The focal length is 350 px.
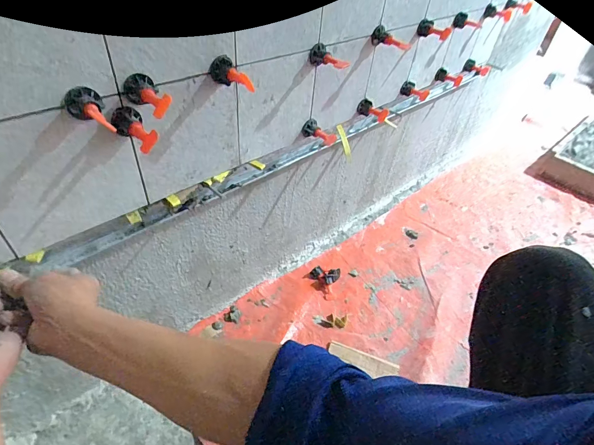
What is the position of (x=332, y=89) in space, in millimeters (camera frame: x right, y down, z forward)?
(61, -228, 608)

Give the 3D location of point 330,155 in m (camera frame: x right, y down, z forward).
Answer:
(0.072, -0.144, 0.763)

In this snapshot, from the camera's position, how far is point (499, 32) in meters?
1.01

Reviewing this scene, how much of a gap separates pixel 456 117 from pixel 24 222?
119.9cm

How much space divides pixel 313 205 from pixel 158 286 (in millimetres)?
388

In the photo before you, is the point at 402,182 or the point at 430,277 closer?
the point at 430,277

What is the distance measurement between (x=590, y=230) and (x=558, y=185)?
276 millimetres

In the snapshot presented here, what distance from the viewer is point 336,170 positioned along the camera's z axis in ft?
2.68

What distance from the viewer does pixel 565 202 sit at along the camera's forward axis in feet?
3.92

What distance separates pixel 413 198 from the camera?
1.15m

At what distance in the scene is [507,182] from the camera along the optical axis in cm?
126.9

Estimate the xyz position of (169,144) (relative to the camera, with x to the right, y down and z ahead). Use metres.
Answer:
(-0.160, -0.098, 0.444)

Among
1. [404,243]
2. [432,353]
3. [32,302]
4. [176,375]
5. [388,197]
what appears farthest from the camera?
[388,197]

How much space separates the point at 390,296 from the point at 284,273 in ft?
0.87

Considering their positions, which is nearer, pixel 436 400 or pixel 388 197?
pixel 436 400

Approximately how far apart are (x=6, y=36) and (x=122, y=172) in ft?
0.55

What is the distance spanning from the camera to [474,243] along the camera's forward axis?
3.373 ft

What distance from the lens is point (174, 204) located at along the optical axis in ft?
1.58

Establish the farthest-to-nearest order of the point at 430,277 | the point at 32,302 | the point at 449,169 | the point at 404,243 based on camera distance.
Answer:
1. the point at 449,169
2. the point at 404,243
3. the point at 430,277
4. the point at 32,302

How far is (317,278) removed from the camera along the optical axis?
0.86 metres

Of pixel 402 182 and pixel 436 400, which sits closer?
pixel 436 400

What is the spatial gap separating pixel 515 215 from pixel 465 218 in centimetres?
20.4

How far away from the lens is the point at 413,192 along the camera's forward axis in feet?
3.86
